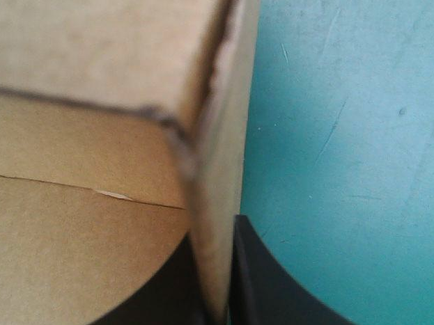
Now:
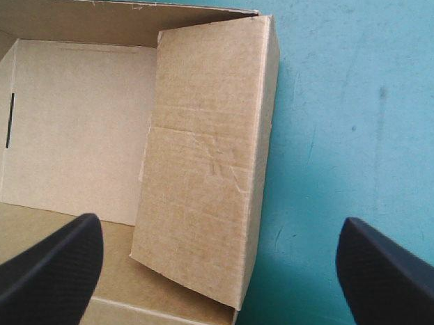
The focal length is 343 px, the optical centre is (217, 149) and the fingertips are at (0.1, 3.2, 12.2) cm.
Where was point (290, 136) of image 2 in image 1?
[306, 107]
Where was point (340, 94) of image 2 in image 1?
[395, 56]
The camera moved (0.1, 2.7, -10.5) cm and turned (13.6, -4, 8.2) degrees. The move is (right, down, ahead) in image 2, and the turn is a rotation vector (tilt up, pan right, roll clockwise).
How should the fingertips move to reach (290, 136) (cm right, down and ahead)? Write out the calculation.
Match in image 1: (306, 107)
Lens distortion: small
Without the rotation = (306, 107) rotated by (-13.6, 4, -8.2) degrees = (330, 174)
Parallax in x = 330 - 290 = 40 px
Pixels from centre = 330 - 217 = 113 px
Depth = (focal length × move right - pixels from centre × move ahead) / parallax = (343 × 0.1 - 113 × (-10.5)) / 40 = (34.3 - (-1186.5)) / 40 = 1220.8 / 40 = 30.5 cm
Right of the camera = (x - centre x) × depth / focal length = (290 - 217) × 30.5 / 343 = 6.5 cm
Down from the camera = (y - centre y) × depth / focal length = (136 - 149) × 30.5 / 343 = -1.2 cm
Offset = (right, down, depth) - fingertips = (6.5, -1.2, 30.5) - (0.1, 3.2, 12.2) = (6.4, -4.4, 18.3) cm
Between the fingers? no
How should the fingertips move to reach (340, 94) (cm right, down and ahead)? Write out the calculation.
Match in image 1: (395, 56)
Lens distortion: small
Without the rotation = (395, 56) rotated by (-13.6, 4, -8.2) degrees = (408, 112)
Parallax in x = 408 - 340 = 68 px
Pixels from centre = 408 - 217 = 191 px
Depth = (focal length × move right - pixels from centre × move ahead) / parallax = (343 × 0.1 - 191 × (-10.5)) / 68 = (34.3 - (-2005.5)) / 68 = 2039.8 / 68 = 30.0 cm
Right of the camera = (x - centre x) × depth / focal length = (340 - 217) × 30.0 / 343 = 10.8 cm
Down from the camera = (y - centre y) × depth / focal length = (94 - 149) × 30.0 / 343 = -4.8 cm
Offset = (right, down, depth) - fingertips = (10.8, -4.8, 30.0) - (0.1, 3.2, 12.2) = (10.7, -8.0, 17.8) cm
Between the fingers? no
